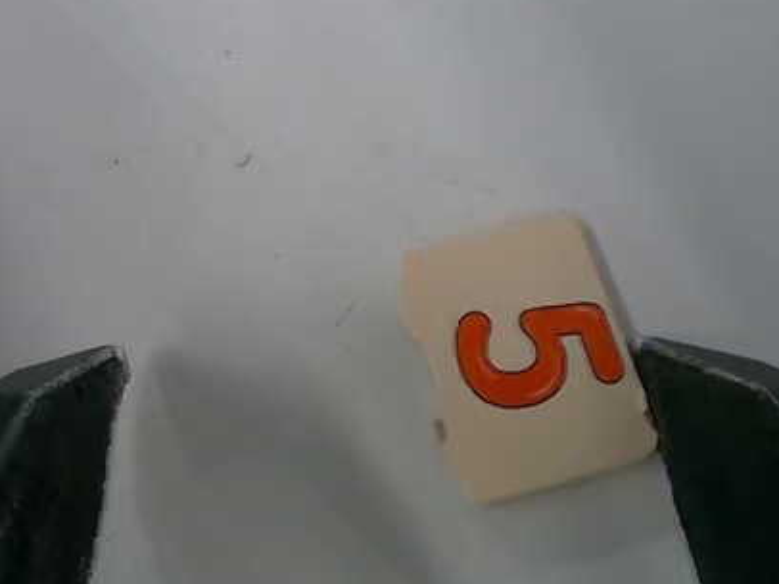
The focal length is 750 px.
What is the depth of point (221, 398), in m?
0.107
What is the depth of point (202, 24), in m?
0.124
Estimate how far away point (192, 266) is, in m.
0.113
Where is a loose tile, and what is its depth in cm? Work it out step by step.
Position in the image: (528, 358)
Opposite edges: (489, 227), (561, 482)
Span in the image = sqrt((561 - 489)**2 + (482 - 227)**2) = 265 px
True span ~ 3.7 cm
Depth = focal length * true span / span in the image = 750 * 3.7 / 265 = 10.5 cm
